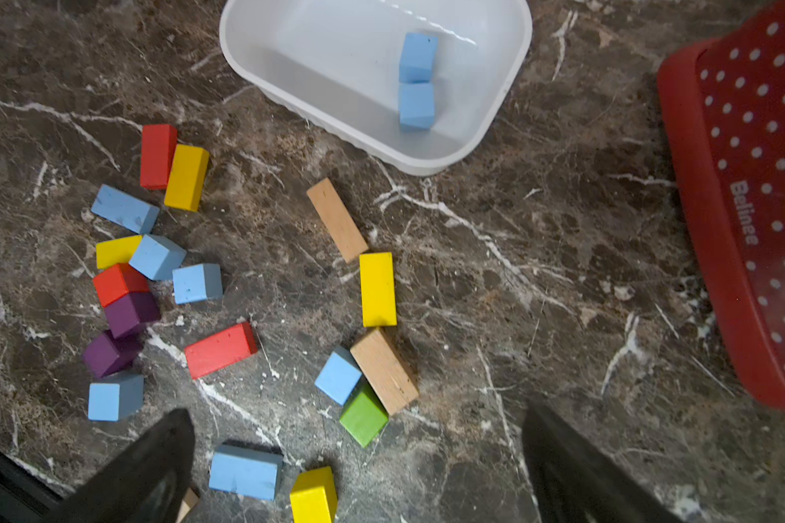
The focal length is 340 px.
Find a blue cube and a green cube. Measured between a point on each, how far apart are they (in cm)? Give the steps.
Blue cube: pixel (340, 375), depth ≈ 27.9 cm
Green cube: pixel (363, 419), depth ≈ 27.3 cm
Difference in the image plane ≈ 3.6 cm
Depth difference = 27.9 − 27.3 = 0.6 cm
Total distance = √(difference in the image plane² + depth difference²) = √(3.6² + 0.6²) = 3.6 cm
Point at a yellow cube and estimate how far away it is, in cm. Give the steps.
Position in the image: (313, 498)
Edge pixels: (291, 505), (336, 496)
Apparent size = √((336 − 291)² + (505 − 496)²) = 46 px
Physical size ≈ 3.7 cm
Depth = focal length × physical size ÷ apparent size = 340 × 3.7 ÷ 46 = 27.3 cm
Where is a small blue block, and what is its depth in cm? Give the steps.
Position in the image: (117, 207)
Edge pixels: (96, 198), (154, 223)
Apparent size = √((154 − 96)² + (223 − 198)²) = 63 px
Physical size ≈ 6.4 cm
Depth = focal length × physical size ÷ apparent size = 340 × 6.4 ÷ 63 = 34.5 cm
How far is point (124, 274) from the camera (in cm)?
31.4
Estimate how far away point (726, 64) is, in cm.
24.5
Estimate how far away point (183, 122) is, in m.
0.356
